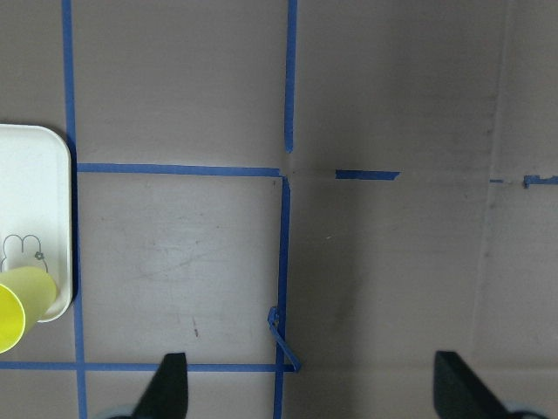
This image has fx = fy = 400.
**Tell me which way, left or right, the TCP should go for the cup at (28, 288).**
left

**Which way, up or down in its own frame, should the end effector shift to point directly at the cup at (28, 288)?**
down

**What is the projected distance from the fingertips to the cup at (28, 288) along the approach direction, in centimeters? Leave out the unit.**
24.7

